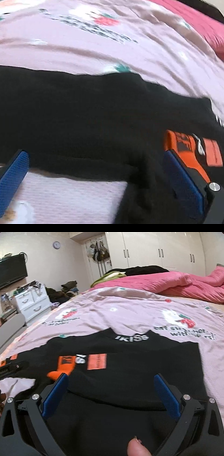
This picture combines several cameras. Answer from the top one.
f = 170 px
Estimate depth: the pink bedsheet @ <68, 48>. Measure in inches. About 10.3 in
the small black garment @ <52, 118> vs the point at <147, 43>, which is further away The point at <147, 43>
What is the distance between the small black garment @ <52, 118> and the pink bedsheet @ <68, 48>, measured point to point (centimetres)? About 15.0 cm
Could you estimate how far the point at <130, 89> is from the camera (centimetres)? About 22.6 cm
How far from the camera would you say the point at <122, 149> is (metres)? About 0.165 m
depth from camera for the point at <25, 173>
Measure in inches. About 4.0 in
